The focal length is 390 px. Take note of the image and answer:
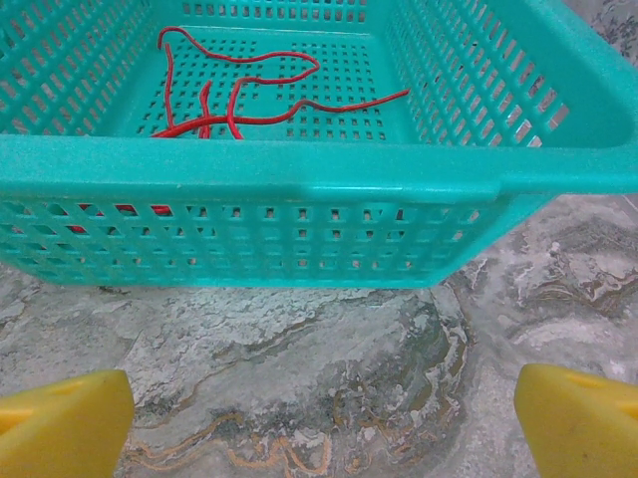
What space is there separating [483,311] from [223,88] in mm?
238

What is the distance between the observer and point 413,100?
0.27 metres

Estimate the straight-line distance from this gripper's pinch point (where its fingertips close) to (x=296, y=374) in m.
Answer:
0.07

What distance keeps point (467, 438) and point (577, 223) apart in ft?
0.49

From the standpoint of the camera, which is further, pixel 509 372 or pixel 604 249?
pixel 604 249

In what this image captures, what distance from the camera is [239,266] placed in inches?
6.28

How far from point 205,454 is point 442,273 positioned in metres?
0.12

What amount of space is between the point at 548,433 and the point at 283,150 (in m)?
0.08

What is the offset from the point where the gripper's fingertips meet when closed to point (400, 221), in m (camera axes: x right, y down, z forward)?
(0.025, -0.041, 0.032)

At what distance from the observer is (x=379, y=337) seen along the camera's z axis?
0.17 meters

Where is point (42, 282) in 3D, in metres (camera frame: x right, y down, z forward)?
(-0.131, 0.020, 0.181)

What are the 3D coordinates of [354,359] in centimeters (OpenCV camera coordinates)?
(1.5, 5.2, 16.6)

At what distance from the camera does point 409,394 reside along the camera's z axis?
0.518ft

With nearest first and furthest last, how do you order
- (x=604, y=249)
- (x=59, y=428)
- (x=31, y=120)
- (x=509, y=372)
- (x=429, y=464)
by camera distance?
1. (x=59, y=428)
2. (x=429, y=464)
3. (x=509, y=372)
4. (x=31, y=120)
5. (x=604, y=249)

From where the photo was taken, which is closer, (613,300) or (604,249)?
(613,300)

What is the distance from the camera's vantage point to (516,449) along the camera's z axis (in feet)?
0.48

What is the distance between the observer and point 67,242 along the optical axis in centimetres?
13.6

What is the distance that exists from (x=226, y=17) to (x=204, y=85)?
0.11 metres

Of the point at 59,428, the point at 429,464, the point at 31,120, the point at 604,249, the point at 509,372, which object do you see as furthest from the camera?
the point at 604,249

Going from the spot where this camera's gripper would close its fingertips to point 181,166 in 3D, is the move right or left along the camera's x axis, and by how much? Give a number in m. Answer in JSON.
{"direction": "left", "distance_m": 0.030}

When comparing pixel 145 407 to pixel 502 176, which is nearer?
pixel 502 176

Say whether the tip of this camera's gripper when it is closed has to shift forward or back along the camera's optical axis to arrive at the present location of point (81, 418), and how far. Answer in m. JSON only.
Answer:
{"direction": "back", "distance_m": 0.017}

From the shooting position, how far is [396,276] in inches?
6.75

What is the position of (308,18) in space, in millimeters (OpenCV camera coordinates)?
(-11, -202, 352)

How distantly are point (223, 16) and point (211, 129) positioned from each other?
0.16 meters

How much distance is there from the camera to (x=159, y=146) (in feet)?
0.28

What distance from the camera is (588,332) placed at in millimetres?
181
